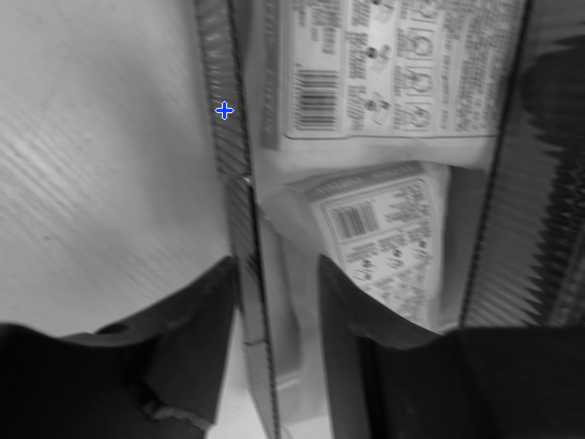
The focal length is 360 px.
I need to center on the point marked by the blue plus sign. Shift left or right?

left

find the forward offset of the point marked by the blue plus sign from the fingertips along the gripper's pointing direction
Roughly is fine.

4 cm

